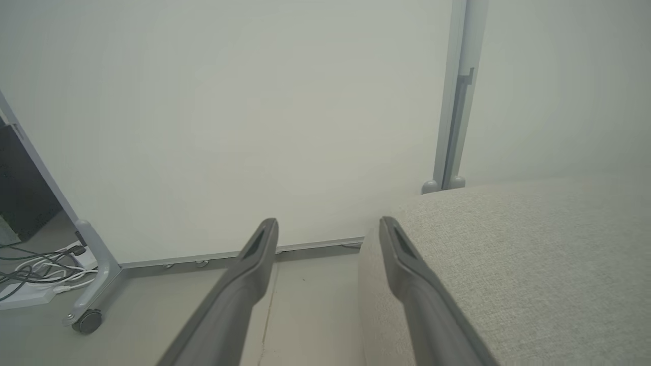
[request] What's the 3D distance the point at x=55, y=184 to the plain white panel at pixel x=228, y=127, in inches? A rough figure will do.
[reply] 19 inches
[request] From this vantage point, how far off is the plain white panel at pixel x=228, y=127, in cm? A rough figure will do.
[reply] About 56 centimetres from the camera.
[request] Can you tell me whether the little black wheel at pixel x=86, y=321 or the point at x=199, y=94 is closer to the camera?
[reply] The point at x=199, y=94, I think.
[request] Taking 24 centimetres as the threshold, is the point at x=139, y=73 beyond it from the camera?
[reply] Yes.
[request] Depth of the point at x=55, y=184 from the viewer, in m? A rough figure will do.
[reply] 0.60 metres.
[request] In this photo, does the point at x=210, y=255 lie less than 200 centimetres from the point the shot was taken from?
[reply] Yes.
